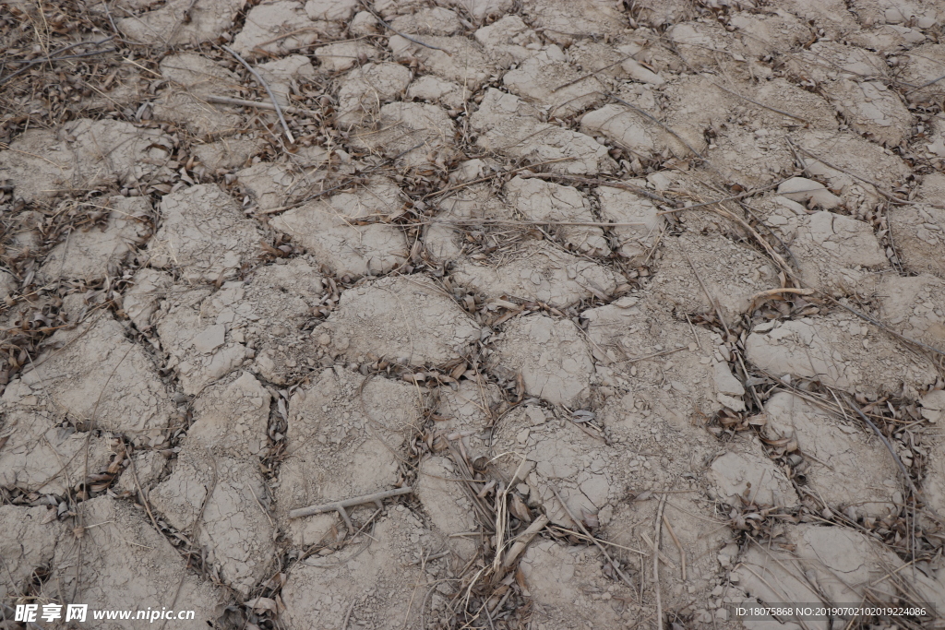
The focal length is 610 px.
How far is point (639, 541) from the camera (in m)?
0.557
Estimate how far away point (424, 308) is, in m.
0.674
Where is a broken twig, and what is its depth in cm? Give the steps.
Location: (349, 504)
Edge pixels: (289, 517), (412, 491)
Size in the image = √((412 - 289)² + (517 - 491)²) = 126 px
Real size ≈ 11.9 cm
Distance from the camera = focal length · real size / size in the image = 610 · 11.9 / 126 = 57.6 cm
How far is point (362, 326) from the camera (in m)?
0.667
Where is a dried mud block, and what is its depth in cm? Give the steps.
Location: (233, 478)
Edge pixels: (222, 384), (226, 582)
Size in the image = √((226 - 222)² + (582 - 384)²) = 198 px
Real size ≈ 19.1 cm
Distance from the camera = focal length · real size / size in the image = 610 · 19.1 / 198 = 58.8 cm
